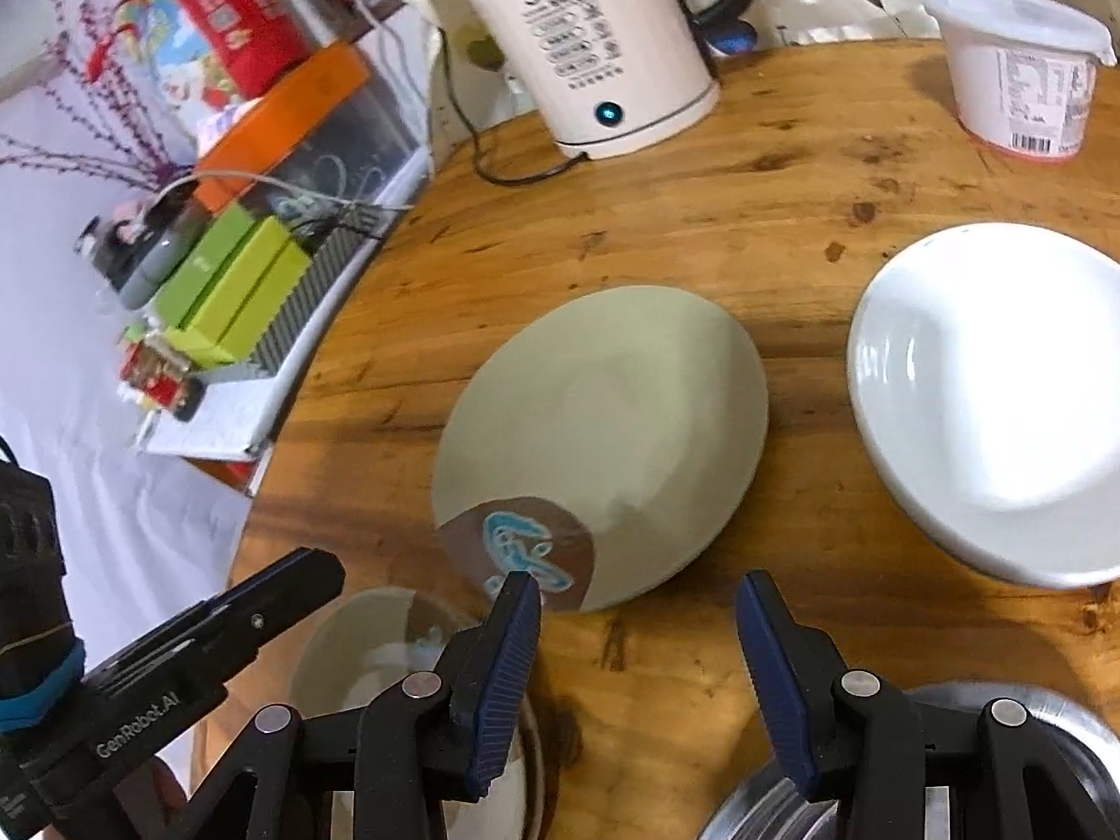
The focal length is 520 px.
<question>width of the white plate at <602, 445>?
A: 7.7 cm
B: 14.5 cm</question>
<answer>B</answer>
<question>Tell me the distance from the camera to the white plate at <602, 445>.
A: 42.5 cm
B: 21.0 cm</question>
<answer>B</answer>
